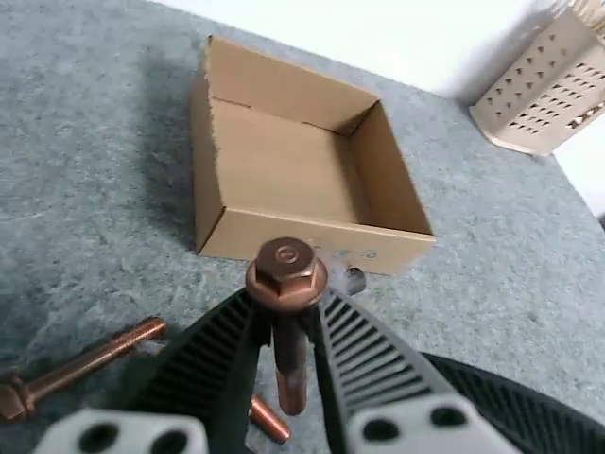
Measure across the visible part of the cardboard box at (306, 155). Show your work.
True span ≈ 16.0 cm
Opposite edges: (193, 144), (405, 165)
Apparent span = √((405 - 193)² + (165 - 144)²) = 213 px
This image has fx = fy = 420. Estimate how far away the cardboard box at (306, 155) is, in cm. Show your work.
Distance = focal length × true span / apparent span = 420 × 16.0 / 213 = 31.5 cm
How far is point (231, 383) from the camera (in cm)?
8.8
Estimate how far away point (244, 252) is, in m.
0.261
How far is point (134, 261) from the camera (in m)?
0.232
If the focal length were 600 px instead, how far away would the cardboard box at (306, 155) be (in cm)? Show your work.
Distance = focal length × true span / apparent span = 600 × 16.0 / 213 = 45.1 cm
